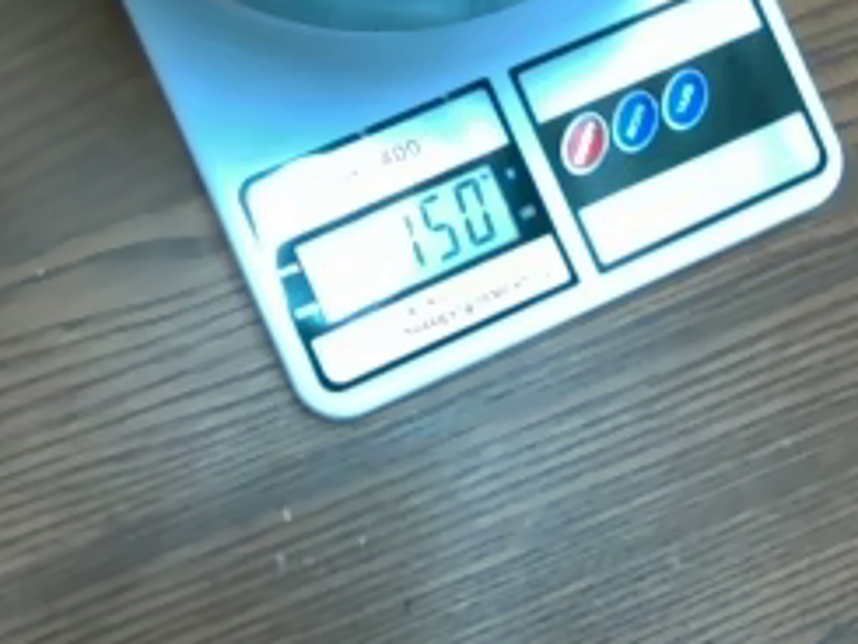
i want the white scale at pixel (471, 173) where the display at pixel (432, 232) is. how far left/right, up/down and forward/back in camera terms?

Left by 10 millimetres; down by 15 millimetres; back by 2 millimetres.

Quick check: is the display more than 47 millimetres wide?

Nope.

